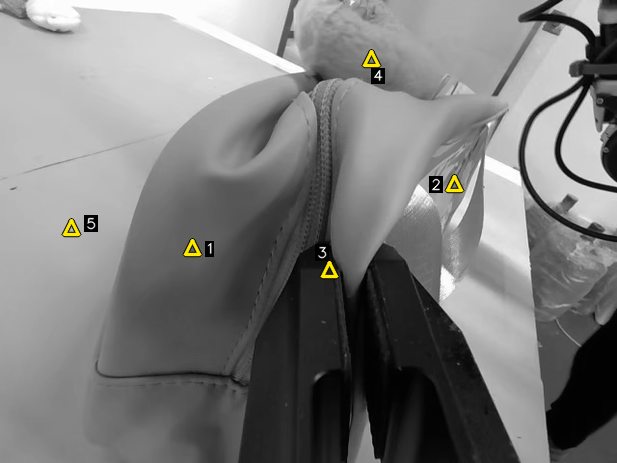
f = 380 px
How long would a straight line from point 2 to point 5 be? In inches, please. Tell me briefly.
The distance is about 8.8 inches.
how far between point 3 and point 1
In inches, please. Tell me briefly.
About 1.3 inches apart.
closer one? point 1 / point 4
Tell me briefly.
Point 1, I think.
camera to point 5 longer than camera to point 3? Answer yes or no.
Yes
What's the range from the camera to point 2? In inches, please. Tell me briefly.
Point 2 sits about 6.3 inches away.
